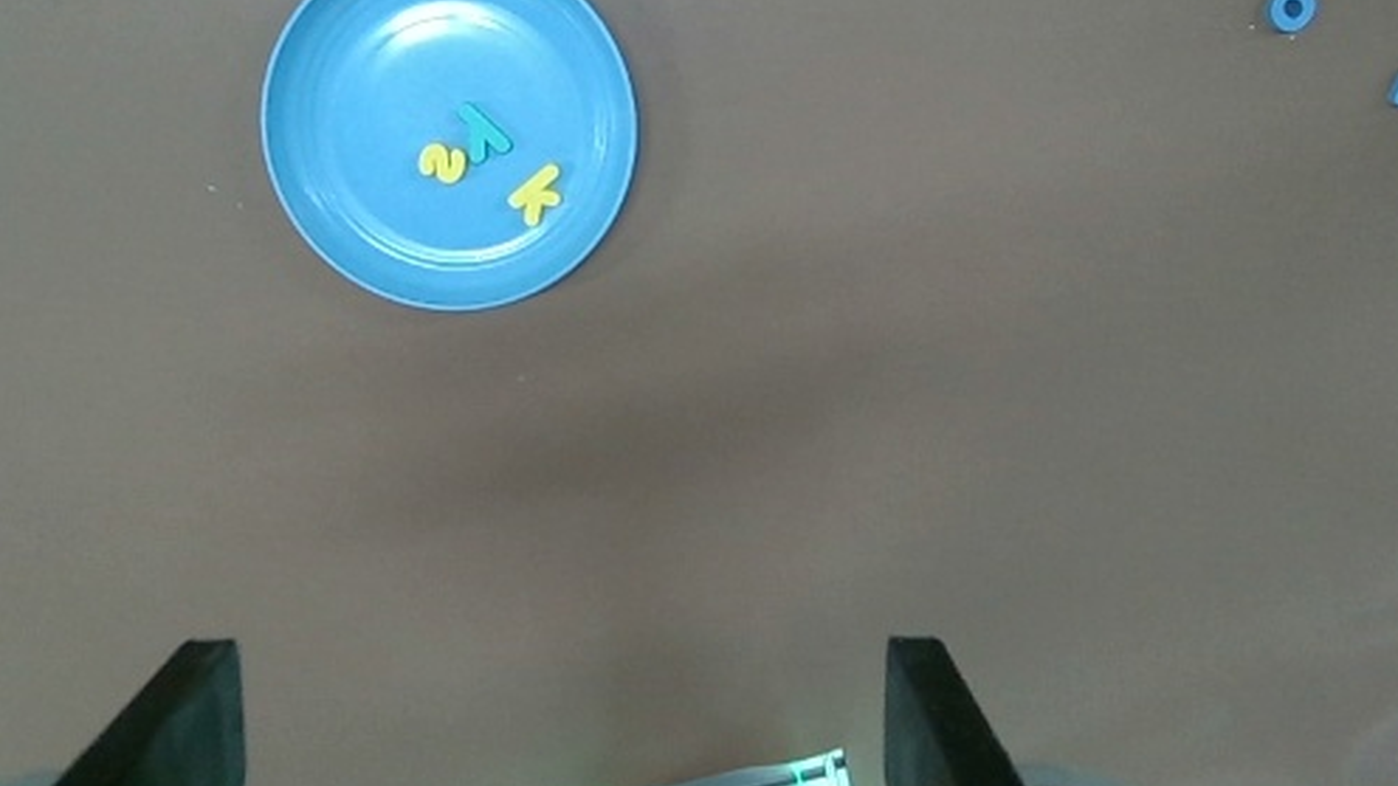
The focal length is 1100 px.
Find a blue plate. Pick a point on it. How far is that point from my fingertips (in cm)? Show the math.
Where the fingertips would meet: at (568, 661), depth ≈ 16.4 cm
Blue plate: at (449, 102), depth ≈ 59.0 cm
Forward = object depth - fingertip depth = 59.0 - 16.4 = 42.6 cm
Right of the fingertips ≈ -9.1 cm
Down from the fingertips ≈ -14.1 cm
Total distance = √(forward² + right² + down²) = √(42.6² + (-9.1)² + (-14.1)²) = 45.8 cm
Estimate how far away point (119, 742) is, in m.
0.120
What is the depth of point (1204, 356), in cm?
64.6
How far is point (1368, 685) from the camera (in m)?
0.698
